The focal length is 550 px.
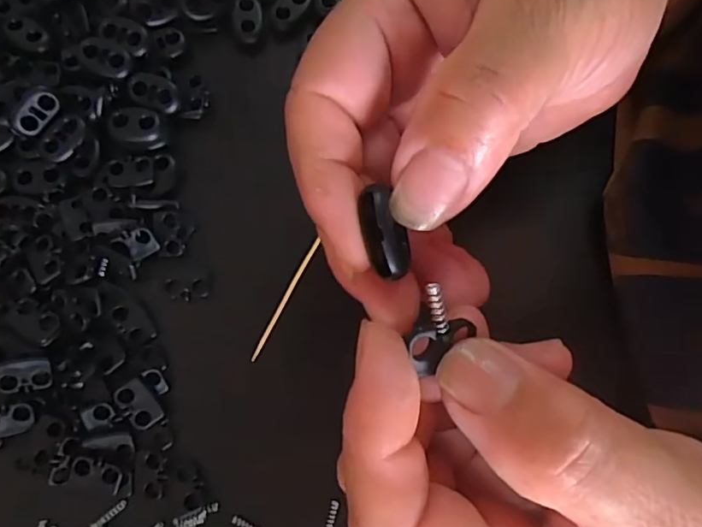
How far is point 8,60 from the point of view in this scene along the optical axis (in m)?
0.225

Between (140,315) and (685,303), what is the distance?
0.672 ft

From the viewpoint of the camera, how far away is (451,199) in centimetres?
12.2

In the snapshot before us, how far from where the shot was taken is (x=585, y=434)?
102 mm

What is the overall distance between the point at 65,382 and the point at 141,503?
0.051 m

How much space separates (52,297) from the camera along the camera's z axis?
0.204 meters

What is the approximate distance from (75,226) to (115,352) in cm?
5.2

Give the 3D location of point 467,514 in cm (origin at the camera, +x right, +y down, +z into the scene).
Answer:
(2.3, 5.1, 11.0)

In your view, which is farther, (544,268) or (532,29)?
(544,268)

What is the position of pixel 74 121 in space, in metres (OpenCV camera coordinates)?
(-0.107, -0.055, 0.214)

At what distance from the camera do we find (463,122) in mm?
112

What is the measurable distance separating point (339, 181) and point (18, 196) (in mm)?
158

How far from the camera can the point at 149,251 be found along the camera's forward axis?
211 mm

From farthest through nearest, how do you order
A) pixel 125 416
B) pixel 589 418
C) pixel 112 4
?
pixel 112 4 → pixel 125 416 → pixel 589 418

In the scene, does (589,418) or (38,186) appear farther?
(38,186)

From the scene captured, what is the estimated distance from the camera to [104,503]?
0.195 meters

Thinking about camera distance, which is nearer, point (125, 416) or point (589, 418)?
point (589, 418)

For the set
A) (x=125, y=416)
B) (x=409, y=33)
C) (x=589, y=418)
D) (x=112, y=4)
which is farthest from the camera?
(x=112, y=4)

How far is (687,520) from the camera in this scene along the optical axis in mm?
102

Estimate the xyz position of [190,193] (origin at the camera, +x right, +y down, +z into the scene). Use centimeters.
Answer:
(-6.6, -2.9, 22.6)

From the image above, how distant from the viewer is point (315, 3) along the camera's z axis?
0.782ft
